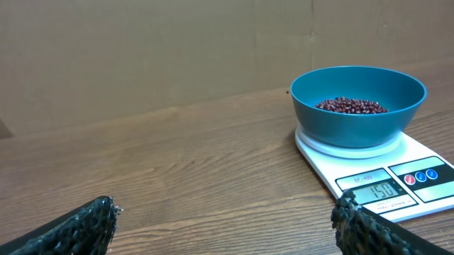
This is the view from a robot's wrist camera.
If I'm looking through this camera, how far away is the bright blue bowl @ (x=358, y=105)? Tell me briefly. Around 36.1 centimeters.
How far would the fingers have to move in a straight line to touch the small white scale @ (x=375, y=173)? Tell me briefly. 26.4 centimeters.
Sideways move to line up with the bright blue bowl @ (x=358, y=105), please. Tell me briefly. 20.5 centimeters to the right or so.
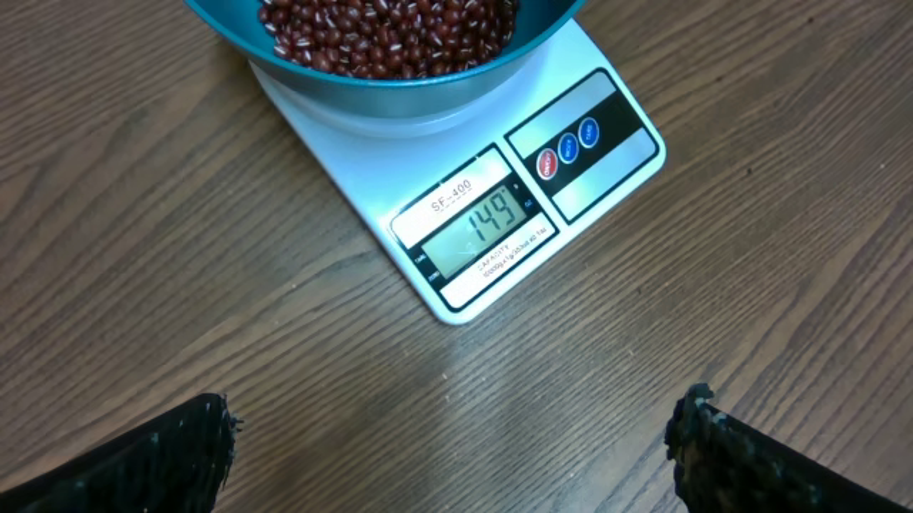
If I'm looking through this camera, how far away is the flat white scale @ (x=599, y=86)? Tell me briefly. Around 24.1 centimeters.
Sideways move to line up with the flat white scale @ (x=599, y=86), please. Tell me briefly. 7.4 centimeters to the right or so.
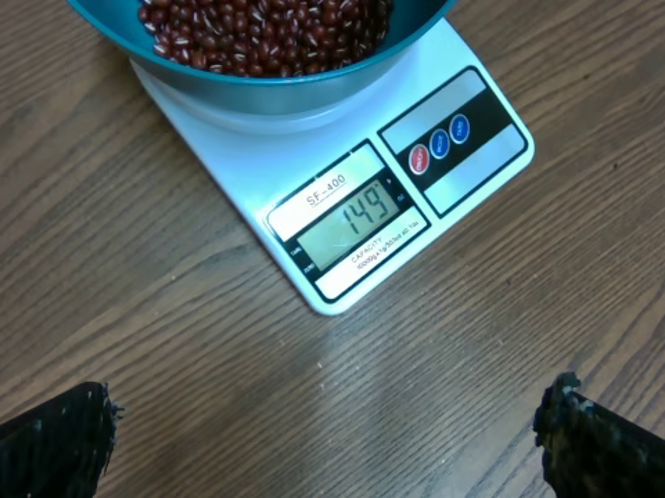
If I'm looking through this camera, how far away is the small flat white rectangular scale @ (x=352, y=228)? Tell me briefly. Around 22.6 centimeters.
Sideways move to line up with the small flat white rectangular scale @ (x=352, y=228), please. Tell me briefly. 1.0 centimeters to the right or so.
